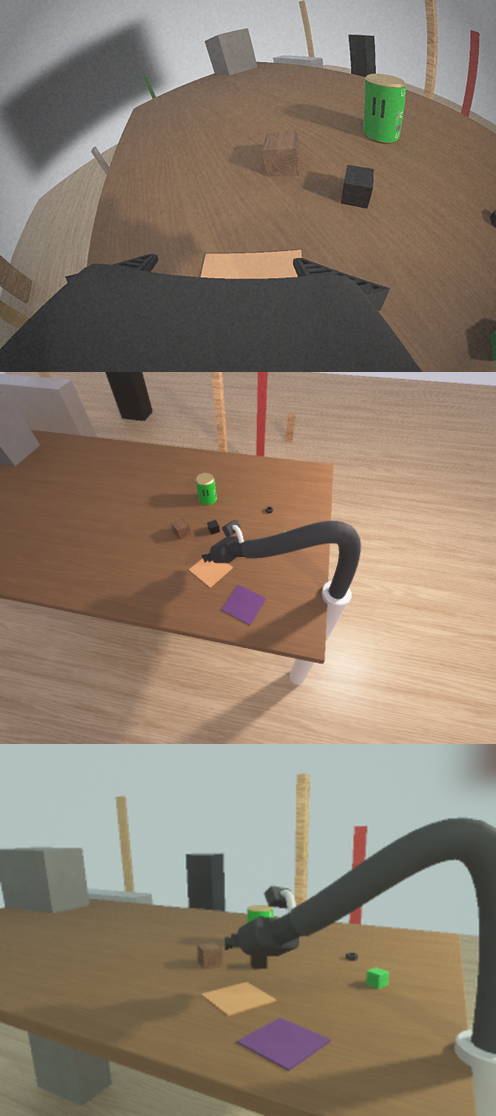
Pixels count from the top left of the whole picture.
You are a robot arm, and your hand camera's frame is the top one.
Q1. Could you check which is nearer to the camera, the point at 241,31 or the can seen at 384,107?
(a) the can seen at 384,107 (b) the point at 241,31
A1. (a) the can seen at 384,107

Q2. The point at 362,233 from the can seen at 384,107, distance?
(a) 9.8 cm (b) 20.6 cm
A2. (b) 20.6 cm

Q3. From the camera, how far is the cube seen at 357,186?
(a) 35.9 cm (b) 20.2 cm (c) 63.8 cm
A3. (b) 20.2 cm

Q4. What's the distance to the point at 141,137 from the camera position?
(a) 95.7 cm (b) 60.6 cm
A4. (b) 60.6 cm

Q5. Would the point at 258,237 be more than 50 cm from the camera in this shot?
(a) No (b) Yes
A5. (a) No

